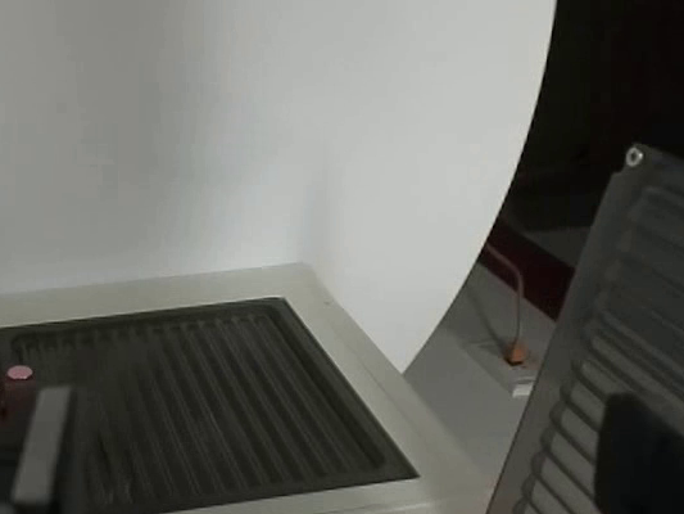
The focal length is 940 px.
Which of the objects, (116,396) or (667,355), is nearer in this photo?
(667,355)

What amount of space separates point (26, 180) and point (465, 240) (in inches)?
13.03

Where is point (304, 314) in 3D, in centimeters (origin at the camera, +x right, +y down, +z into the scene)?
(-2.5, 3.7, 61.7)

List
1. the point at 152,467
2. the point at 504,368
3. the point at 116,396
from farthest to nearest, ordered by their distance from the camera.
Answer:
the point at 504,368
the point at 116,396
the point at 152,467

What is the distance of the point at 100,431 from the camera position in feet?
1.59

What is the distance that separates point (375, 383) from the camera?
54.5cm

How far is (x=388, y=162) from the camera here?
0.68 m

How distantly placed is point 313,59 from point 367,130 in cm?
6.5

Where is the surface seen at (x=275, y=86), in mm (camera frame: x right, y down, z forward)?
(-45, -111, 627)

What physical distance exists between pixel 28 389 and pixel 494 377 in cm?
73.4

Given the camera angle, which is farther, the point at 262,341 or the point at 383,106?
the point at 383,106

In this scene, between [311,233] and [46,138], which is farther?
[311,233]

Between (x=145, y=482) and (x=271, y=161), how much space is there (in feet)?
0.88

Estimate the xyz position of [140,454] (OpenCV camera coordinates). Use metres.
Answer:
(-0.103, 0.101, 0.470)

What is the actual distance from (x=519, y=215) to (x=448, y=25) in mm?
880

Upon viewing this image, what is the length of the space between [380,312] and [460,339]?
50.4 cm

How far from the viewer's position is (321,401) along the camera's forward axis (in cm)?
52.9

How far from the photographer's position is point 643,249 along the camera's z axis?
0.35m

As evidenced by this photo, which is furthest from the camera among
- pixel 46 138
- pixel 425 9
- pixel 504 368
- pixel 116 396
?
pixel 504 368

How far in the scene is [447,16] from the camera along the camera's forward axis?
0.66m

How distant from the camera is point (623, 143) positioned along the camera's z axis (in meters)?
1.65

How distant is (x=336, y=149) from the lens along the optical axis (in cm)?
66.2

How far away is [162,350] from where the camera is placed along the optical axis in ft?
1.86
